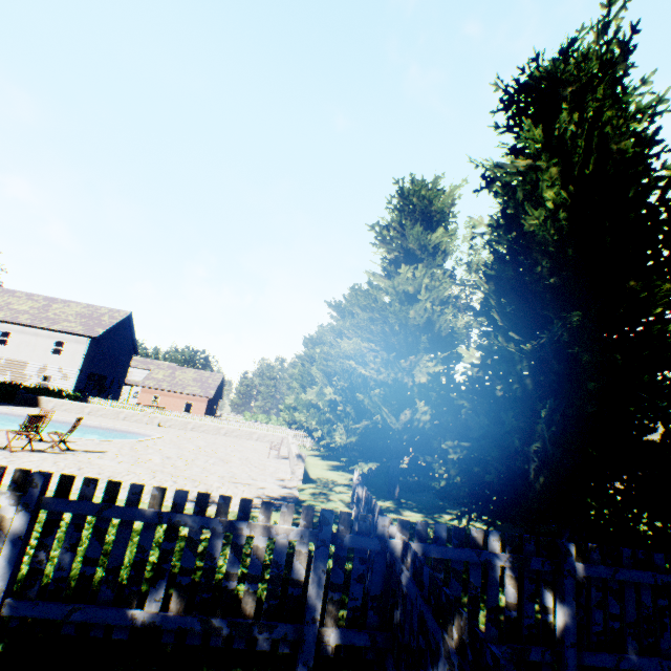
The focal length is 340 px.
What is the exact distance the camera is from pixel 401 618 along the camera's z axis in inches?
120

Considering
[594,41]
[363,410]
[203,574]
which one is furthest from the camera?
[363,410]

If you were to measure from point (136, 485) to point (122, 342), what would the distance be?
44.3 meters

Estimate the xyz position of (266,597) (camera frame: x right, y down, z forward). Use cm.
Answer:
(-64, 246, 315)

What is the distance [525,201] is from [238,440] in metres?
23.3

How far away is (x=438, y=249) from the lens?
1402 centimetres

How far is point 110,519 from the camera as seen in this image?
10.2ft

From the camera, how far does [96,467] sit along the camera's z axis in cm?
962

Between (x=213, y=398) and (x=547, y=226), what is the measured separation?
58356 mm

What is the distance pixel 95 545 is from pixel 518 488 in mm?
5680

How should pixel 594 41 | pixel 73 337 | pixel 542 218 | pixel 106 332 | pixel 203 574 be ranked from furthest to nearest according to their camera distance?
pixel 106 332, pixel 73 337, pixel 594 41, pixel 542 218, pixel 203 574

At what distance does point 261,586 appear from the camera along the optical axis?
4.57 metres

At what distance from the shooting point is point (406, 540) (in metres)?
3.46

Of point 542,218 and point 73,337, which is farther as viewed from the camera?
point 73,337

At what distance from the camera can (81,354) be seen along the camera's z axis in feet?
111

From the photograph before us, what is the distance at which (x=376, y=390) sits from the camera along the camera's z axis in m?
12.1

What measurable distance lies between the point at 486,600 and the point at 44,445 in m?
14.1

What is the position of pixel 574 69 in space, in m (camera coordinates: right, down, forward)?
(5.48, -6.10, 7.70)

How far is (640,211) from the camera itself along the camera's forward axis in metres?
6.90

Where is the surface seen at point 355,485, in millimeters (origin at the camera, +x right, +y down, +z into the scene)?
(608, 4477, 9984)

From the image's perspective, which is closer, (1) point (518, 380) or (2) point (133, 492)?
(2) point (133, 492)

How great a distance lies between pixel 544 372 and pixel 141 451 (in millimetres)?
14235
